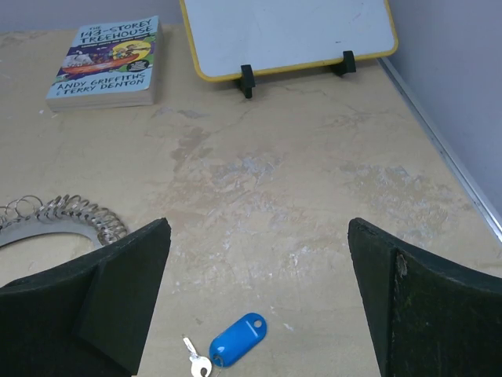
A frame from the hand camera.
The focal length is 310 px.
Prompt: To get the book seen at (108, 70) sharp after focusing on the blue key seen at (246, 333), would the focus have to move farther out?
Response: yes

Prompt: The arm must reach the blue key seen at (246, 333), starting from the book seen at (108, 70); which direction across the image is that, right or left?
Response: right

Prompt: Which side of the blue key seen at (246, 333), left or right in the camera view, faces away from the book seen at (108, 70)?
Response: right

